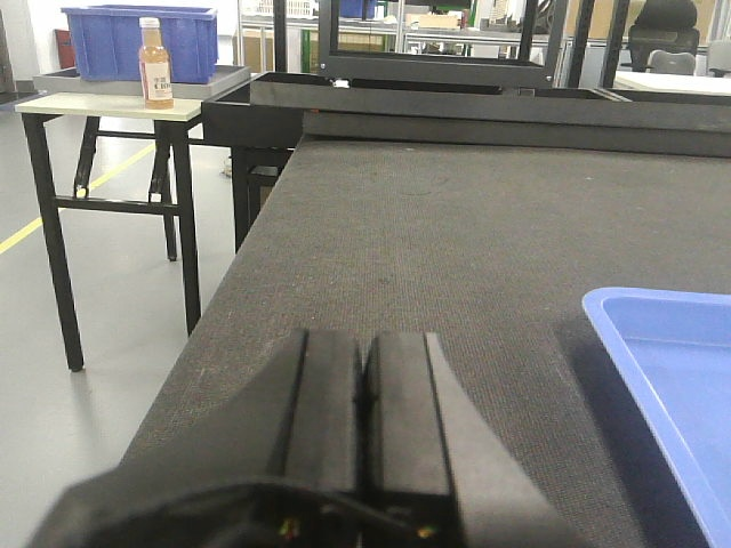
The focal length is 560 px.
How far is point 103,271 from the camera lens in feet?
8.20

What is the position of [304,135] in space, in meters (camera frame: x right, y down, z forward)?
(-0.084, -0.203, 1.001)

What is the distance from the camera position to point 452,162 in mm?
860

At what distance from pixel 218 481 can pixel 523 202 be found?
677 millimetres

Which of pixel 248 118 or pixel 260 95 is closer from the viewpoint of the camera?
pixel 260 95

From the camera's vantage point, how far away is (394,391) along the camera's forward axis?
3.61 inches

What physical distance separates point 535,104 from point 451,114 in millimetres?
138

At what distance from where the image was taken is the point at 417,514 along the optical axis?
0.07m

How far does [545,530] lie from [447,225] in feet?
1.83

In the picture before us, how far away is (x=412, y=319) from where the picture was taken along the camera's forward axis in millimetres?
425

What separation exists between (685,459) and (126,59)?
1582 millimetres

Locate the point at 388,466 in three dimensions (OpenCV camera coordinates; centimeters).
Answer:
(0.5, 2.9, 7.5)

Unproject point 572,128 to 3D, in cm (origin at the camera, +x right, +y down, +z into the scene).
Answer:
(37.2, -20.3, 95.2)

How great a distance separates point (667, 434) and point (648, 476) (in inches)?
1.26

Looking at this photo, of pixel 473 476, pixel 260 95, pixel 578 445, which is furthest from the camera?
pixel 260 95

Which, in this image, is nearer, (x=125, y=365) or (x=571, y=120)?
(x=571, y=120)

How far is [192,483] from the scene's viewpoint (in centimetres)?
6.4

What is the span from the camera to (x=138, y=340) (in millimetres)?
1989

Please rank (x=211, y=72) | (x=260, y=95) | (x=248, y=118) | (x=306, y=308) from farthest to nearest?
(x=211, y=72), (x=248, y=118), (x=260, y=95), (x=306, y=308)

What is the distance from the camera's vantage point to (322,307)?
43.1 centimetres

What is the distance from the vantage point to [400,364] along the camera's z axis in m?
0.10

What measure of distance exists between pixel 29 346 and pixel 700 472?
2.14 meters
